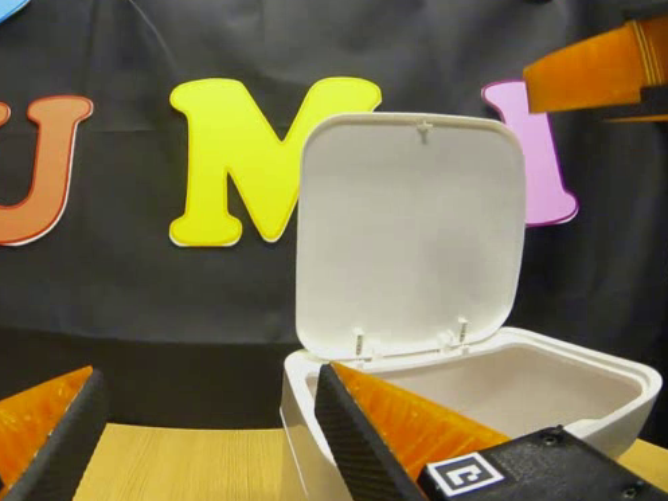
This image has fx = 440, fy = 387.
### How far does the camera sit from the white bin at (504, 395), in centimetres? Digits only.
31.1

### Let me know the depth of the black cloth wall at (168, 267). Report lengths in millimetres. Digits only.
568

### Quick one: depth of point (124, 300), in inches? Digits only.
21.3

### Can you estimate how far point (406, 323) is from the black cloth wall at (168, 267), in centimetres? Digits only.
38.2

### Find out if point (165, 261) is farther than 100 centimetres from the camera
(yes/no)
No

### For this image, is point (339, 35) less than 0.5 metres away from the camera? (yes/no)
No

